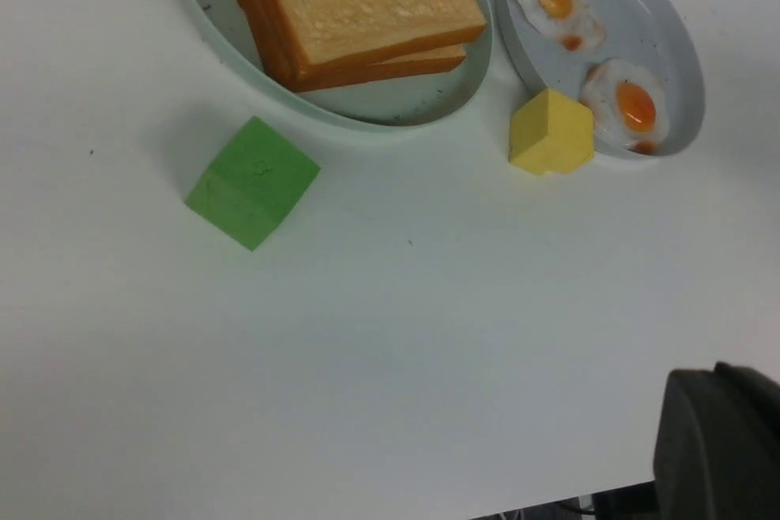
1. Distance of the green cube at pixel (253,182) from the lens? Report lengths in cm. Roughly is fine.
approx. 28 centimeters
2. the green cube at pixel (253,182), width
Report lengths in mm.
approx. 36 millimeters
